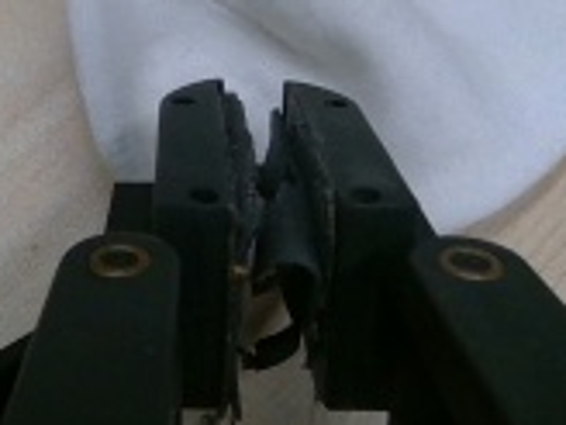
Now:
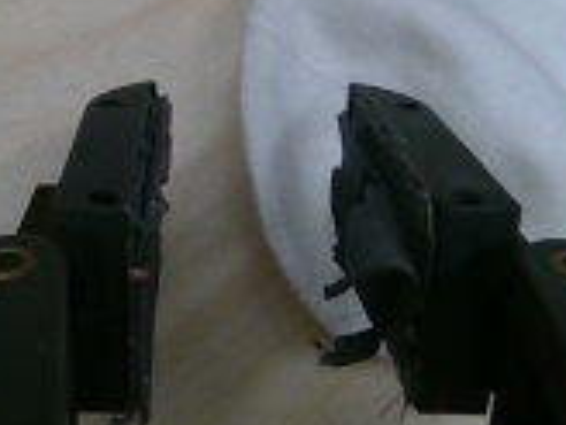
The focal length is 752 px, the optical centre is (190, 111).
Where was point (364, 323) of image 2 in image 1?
on the gripper
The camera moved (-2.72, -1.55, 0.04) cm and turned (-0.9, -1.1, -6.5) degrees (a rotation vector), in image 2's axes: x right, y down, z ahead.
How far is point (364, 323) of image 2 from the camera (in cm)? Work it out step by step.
Same point in image 1: it moves with the camera, so can't triangulate
Depth by eye ≈ 10.9 cm
